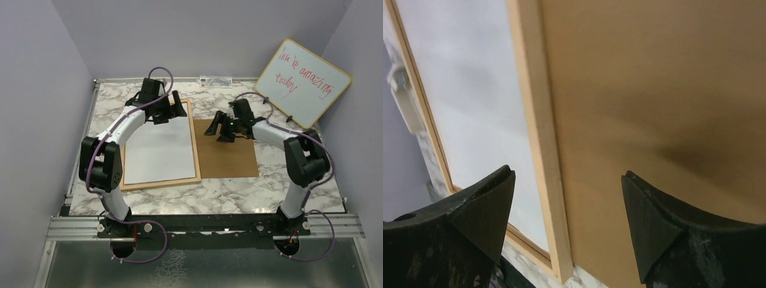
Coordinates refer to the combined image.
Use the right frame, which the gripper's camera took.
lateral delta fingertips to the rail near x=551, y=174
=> 2.0 cm to the left.
